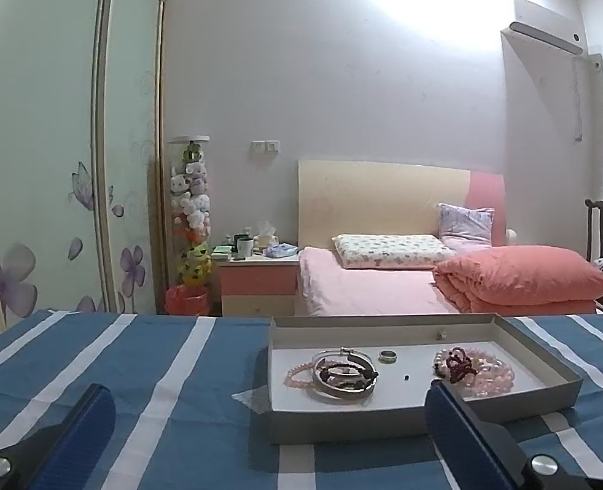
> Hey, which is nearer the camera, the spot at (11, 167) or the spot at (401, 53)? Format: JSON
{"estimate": "spot at (11, 167)"}
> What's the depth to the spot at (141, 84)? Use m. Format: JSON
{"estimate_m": 1.92}
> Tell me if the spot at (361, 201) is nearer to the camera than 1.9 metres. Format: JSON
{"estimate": false}
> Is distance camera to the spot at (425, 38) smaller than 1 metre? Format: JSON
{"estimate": false}
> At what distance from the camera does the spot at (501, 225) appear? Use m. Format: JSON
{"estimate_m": 2.44}
